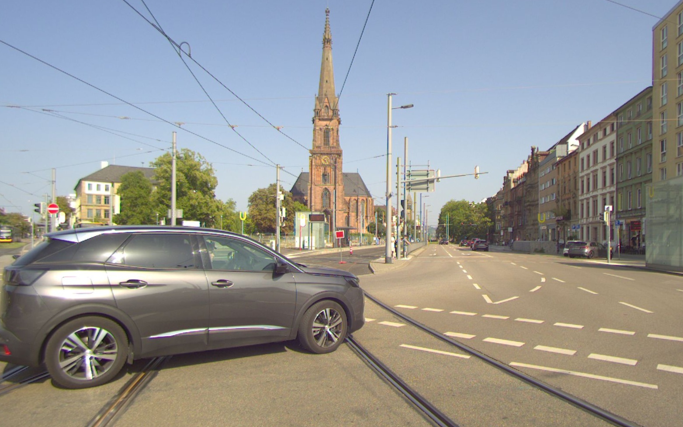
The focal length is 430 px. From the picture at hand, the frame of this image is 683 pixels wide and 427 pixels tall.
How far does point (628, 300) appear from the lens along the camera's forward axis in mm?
8128

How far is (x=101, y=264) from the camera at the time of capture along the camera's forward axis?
4378 mm

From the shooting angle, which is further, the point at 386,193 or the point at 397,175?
the point at 397,175

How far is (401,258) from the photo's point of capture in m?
22.2

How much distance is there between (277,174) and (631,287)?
29320 millimetres

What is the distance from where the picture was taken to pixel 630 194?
1911 inches

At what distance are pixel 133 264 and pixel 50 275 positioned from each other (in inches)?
27.8

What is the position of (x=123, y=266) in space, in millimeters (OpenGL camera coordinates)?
(-2213, -525, -4412)

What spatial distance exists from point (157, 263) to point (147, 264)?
111 mm

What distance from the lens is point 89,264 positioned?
429cm

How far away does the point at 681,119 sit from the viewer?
39.5 metres

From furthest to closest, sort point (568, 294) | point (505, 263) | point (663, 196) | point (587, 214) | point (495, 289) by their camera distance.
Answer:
point (587, 214) > point (663, 196) > point (505, 263) > point (495, 289) > point (568, 294)

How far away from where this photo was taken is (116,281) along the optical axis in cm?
438

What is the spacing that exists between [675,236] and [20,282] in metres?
23.8

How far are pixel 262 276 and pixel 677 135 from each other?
1890 inches

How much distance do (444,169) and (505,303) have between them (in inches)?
909

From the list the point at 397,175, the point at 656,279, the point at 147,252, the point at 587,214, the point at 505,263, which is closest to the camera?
the point at 147,252

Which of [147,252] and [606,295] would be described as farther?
[606,295]

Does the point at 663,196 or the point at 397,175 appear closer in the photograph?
the point at 663,196

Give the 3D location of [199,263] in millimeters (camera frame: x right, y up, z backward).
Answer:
(-1573, -539, -4819)

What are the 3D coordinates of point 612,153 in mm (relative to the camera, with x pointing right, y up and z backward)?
(34049, 7168, -53357)

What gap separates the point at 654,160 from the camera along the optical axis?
43154 mm

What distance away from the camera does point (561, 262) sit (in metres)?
18.4
